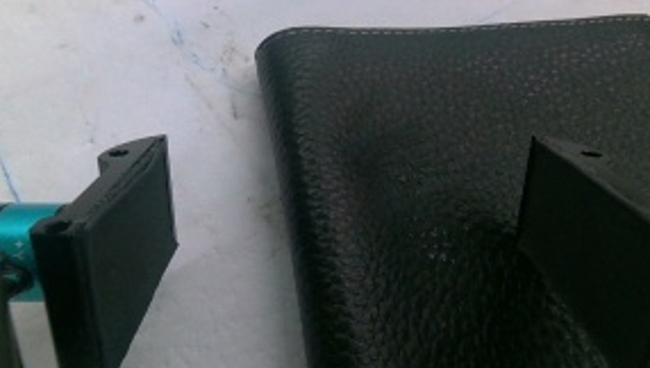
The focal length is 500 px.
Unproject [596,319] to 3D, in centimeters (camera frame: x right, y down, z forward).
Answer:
(4.0, 2.0, 7.5)

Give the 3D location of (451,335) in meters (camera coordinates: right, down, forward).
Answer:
(0.024, 0.028, 0.095)

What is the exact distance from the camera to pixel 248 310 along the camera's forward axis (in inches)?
4.12

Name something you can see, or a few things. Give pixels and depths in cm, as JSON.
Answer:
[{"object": "bare white mat", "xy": [46, 23], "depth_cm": 13.1}, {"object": "black leather wallet", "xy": [457, 230], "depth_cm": 10.4}]

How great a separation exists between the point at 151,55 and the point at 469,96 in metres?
0.084

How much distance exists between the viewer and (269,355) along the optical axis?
0.332 ft

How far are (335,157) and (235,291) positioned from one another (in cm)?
3.6

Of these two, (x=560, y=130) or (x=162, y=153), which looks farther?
(x=560, y=130)

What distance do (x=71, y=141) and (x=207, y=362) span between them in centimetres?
6.2

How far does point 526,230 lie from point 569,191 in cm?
1.4

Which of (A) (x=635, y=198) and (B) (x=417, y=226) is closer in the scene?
(A) (x=635, y=198)

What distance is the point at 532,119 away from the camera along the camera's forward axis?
0.120 meters

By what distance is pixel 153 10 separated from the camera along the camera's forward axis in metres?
0.138

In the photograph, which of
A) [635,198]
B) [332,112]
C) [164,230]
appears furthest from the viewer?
[332,112]

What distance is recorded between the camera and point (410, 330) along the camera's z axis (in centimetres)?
9.4

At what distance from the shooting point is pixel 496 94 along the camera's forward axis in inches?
4.79

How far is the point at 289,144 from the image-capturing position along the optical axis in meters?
0.109

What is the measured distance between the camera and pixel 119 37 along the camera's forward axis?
0.132m
